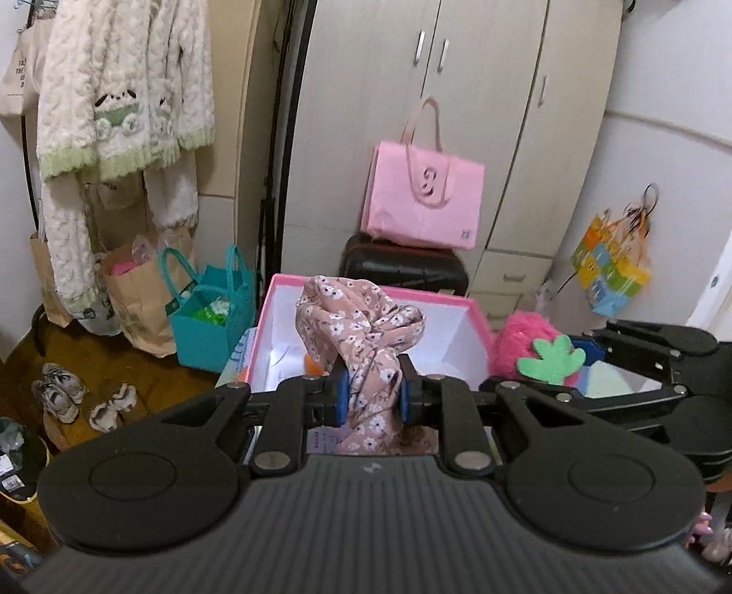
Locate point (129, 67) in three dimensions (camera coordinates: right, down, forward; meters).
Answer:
(-0.512, -0.457, 0.480)

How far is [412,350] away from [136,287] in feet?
2.65

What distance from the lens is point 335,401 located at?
0.10 meters

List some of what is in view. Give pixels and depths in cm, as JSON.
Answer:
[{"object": "floral cloth", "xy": [361, 338], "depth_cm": 13.8}]

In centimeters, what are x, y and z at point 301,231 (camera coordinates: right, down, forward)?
(-21.3, -15.8, 104.6)

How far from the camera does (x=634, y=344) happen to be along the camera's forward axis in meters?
0.15

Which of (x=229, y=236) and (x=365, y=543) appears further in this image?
(x=229, y=236)

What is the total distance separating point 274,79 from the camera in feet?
3.37

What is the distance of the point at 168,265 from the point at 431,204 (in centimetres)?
78.0

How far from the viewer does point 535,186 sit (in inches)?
41.92

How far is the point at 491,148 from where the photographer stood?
97.4 centimetres

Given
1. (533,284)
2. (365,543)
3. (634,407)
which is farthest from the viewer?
(533,284)

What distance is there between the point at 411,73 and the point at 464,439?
0.99 meters

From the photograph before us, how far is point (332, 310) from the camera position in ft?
0.49

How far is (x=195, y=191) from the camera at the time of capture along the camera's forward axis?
100.9cm

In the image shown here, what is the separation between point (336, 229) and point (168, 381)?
78.7 cm

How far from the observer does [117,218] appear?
0.99 meters

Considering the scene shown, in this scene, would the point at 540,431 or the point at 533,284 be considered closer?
the point at 540,431
